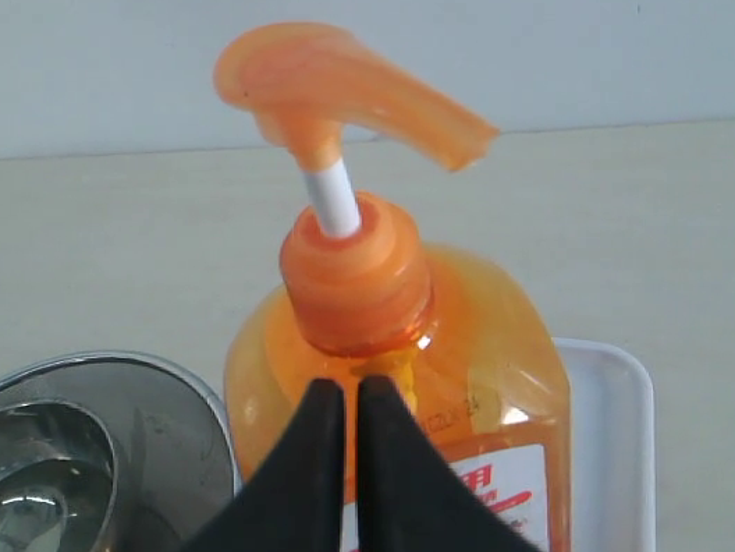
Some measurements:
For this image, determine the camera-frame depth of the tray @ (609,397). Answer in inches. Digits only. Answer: 15.9
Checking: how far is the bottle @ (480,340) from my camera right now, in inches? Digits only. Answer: 7.0
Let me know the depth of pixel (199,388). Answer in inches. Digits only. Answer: 14.5
